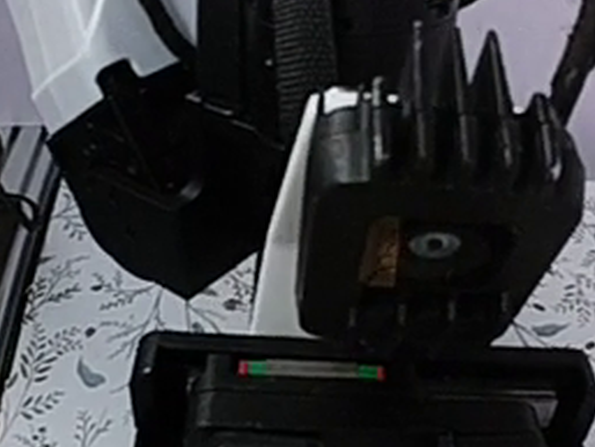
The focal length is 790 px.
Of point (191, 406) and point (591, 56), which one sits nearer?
point (591, 56)

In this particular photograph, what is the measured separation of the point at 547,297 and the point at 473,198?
52.6 centimetres

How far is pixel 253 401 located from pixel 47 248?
0.48m

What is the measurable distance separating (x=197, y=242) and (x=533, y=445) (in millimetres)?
136

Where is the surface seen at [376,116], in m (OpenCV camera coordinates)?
(0.009, -0.012, 0.092)

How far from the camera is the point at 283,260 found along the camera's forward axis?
0.16 m

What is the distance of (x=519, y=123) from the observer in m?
0.09

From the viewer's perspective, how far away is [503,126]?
91mm

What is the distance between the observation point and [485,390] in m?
0.16

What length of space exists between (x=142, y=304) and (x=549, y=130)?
48.6cm

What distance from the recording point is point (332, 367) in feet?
0.52

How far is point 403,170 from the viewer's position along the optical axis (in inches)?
3.56

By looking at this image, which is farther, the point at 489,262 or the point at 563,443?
the point at 563,443

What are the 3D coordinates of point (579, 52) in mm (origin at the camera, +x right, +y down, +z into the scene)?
(45, -28, 119)

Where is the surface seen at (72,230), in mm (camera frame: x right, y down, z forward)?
(-178, 4, 610)

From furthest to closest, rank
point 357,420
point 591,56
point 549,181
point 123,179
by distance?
point 123,179 > point 357,420 > point 591,56 > point 549,181

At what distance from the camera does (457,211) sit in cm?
9.4

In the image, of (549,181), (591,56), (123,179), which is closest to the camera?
(549,181)

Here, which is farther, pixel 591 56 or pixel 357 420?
pixel 357 420

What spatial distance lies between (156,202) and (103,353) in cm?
29.5

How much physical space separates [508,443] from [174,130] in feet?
0.52

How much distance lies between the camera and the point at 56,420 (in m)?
0.47

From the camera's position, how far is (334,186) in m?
0.09
